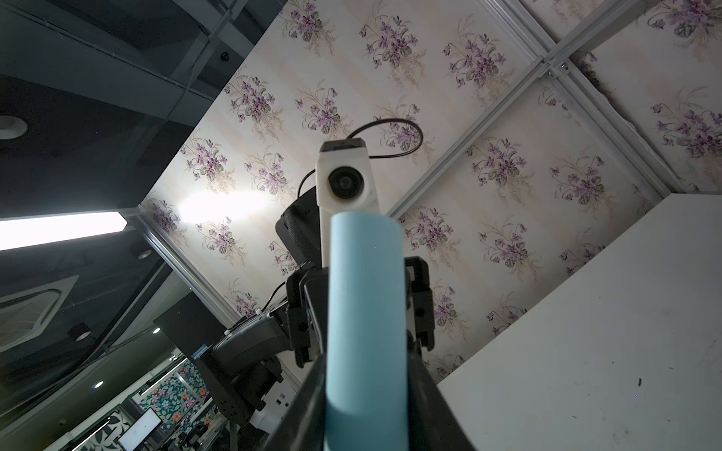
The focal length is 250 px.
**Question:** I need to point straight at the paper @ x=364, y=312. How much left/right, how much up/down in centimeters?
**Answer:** 0.0 cm to the left; 2.9 cm up

